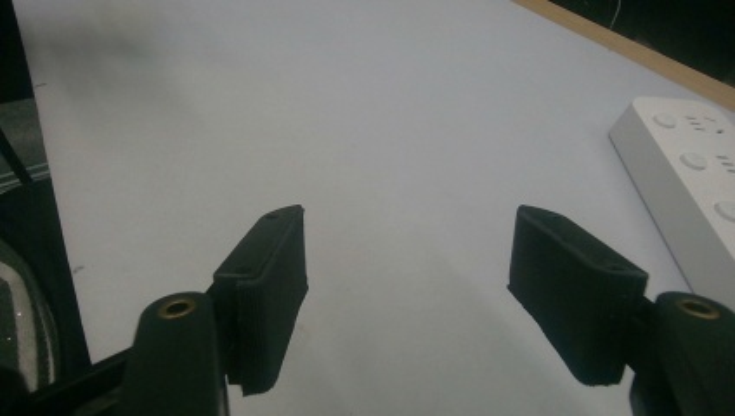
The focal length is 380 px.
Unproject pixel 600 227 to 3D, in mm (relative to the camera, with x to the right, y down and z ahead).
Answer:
(148, 13, 238)

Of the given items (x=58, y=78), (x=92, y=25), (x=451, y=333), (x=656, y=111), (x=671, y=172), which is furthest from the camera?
(x=92, y=25)

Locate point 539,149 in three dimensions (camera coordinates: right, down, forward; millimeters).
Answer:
(131, -44, 285)

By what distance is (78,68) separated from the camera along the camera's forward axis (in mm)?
314

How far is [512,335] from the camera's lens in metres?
0.189

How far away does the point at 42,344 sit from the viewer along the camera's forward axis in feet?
0.683

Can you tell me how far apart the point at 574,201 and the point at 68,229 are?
31.1 cm

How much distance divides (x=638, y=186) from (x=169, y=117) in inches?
13.48

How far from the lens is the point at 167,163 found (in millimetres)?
250

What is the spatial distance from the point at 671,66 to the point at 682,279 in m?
0.312

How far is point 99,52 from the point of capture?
0.332m

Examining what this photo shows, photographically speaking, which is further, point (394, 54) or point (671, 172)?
point (394, 54)

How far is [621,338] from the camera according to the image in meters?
0.071

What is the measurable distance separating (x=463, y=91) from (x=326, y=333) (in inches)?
9.64

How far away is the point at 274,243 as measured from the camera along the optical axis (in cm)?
8.0

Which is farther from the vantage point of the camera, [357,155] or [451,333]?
[357,155]

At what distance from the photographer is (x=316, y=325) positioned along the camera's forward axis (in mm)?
185
